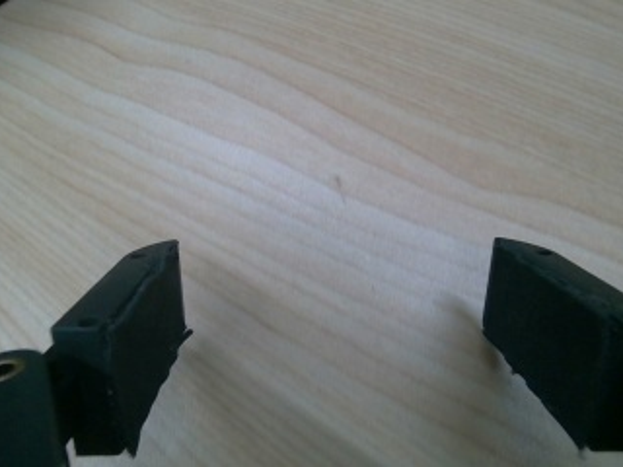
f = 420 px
what is distance between pixel (152, 34) and pixel (359, 255)
Options: 5 in | 2 in | 7 in | 3 in
5 in

I'd like the distance from the camera to pixel (359, 255).
Options: 8 in | 5 in | 15 in
5 in

Checking: how far is pixel (588, 39) from my camera right now?
Options: 6 in | 2 in | 4 in
6 in

Does pixel (152, 34) lie farther from the camera than pixel (168, 203)?
Options: No | Yes
Yes

camera to pixel (215, 179) distance pls
Options: 11 in | 5 in
5 in

In this picture, how far from the camera is pixel (411, 263)?
Options: 5 in | 3 in
5 in

please estimate depth for pixel (466, 310)
Options: 4 in | 8 in
4 in

how far apart pixel (466, 310) and pixel (588, 39)
Options: 5 in | 21 in | 10 in
5 in

